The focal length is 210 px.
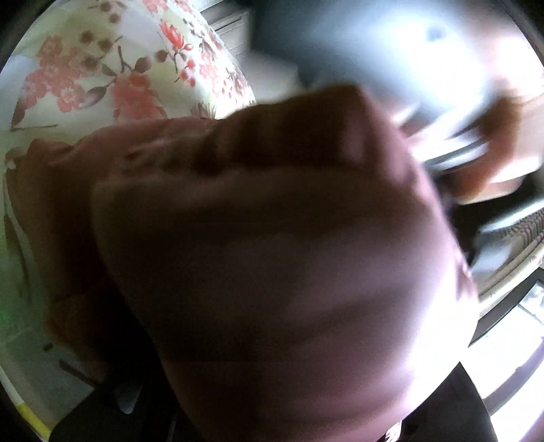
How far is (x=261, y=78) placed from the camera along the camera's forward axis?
1124 millimetres

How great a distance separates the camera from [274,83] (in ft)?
3.669

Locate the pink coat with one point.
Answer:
(272, 255)

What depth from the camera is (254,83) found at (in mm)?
1130

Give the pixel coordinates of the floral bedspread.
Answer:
(102, 68)

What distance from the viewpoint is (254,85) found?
1.132 m
